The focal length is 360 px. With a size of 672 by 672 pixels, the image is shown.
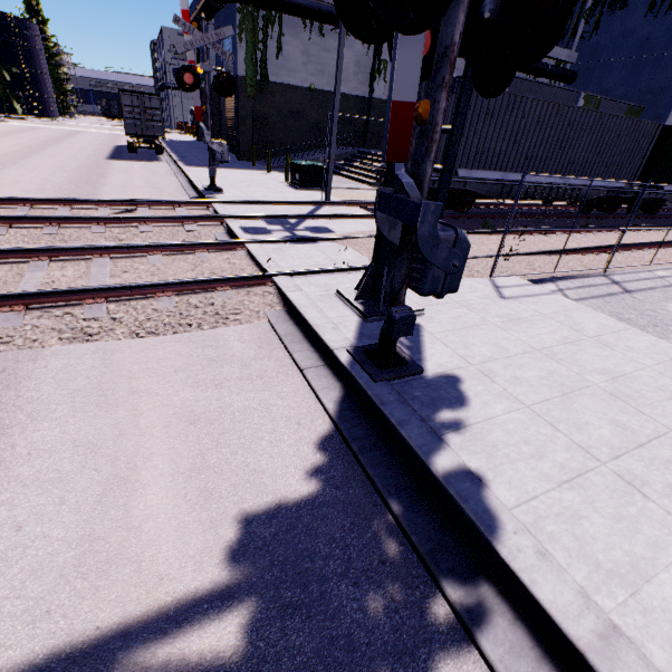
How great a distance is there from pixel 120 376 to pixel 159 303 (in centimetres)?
168

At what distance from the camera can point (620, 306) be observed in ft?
24.9

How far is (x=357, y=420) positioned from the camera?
3763 millimetres

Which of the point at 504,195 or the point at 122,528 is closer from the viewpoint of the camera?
the point at 122,528

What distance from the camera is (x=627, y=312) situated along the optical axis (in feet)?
24.3

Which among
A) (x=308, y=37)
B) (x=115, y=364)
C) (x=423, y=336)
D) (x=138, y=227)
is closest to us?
(x=115, y=364)

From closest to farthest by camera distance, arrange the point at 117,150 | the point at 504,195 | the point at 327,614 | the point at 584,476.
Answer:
the point at 327,614, the point at 584,476, the point at 504,195, the point at 117,150

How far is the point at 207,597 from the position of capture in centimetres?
230

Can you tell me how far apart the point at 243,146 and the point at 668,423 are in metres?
26.7

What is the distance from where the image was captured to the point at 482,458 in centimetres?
323

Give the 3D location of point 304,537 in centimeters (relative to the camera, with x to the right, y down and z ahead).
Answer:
(-24, 152, 271)

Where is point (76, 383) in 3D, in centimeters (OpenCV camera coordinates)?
(-285, 52, 389)

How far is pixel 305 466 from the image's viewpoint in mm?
3275

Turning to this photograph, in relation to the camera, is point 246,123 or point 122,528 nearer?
point 122,528

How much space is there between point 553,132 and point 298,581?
16591 mm

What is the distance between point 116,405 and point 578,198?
18.8 meters

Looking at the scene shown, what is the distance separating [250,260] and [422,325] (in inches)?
156

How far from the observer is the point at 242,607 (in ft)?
7.48

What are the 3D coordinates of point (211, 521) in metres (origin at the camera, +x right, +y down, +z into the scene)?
(-0.95, 1.42, 2.73)

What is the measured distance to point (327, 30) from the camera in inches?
931

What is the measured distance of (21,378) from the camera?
385 centimetres

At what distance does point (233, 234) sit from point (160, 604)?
8.00 m

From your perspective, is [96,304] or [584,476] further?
[96,304]
